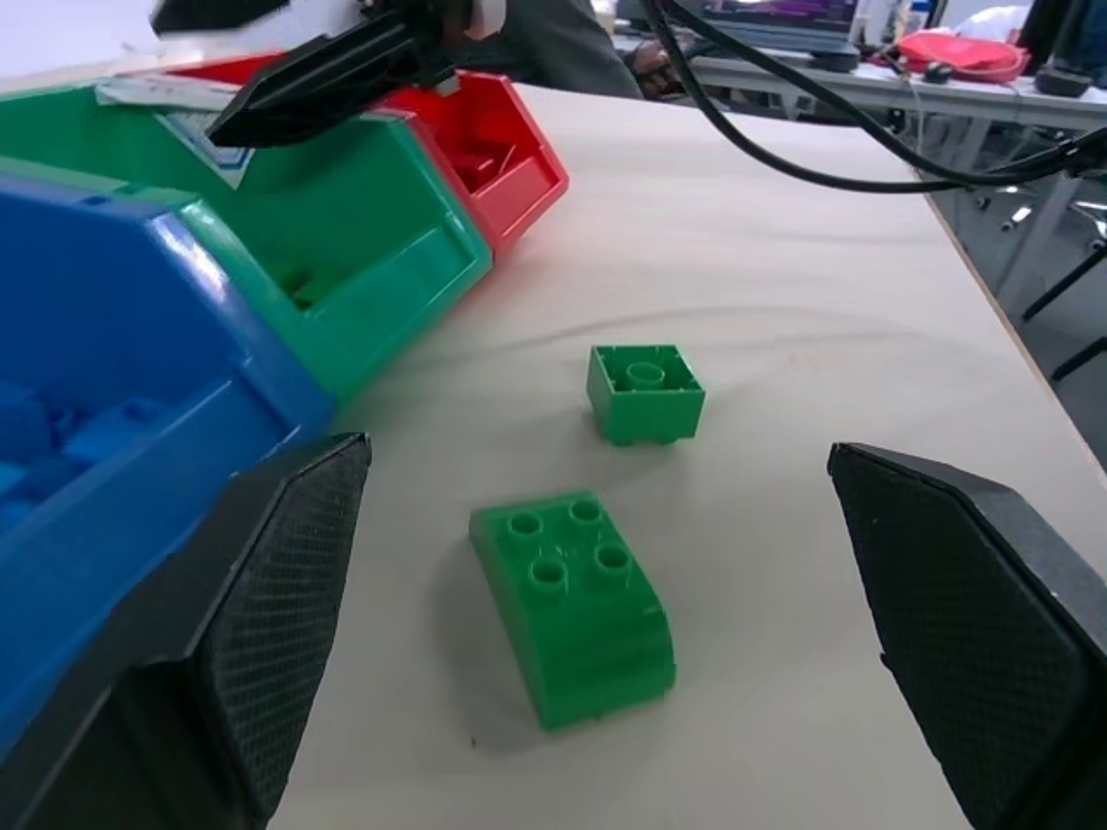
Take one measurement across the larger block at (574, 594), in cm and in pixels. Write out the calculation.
Real size ≈ 4.9 cm
Edges: (539, 500), (617, 707)
Apparent size = √((617 − 539)² + (707 − 500)²) = 221 px
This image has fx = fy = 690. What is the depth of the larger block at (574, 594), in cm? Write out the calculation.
Distance from the camera = focal length × real size ÷ apparent size = 690 × 4.9 ÷ 221 = 15.3 cm
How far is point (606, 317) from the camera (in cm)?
28.0
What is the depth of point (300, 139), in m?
0.219
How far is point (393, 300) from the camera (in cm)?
20.3
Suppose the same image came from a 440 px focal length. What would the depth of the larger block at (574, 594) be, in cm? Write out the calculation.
Distance from the camera = focal length × real size ÷ apparent size = 440 × 4.9 ÷ 221 = 9.8 cm
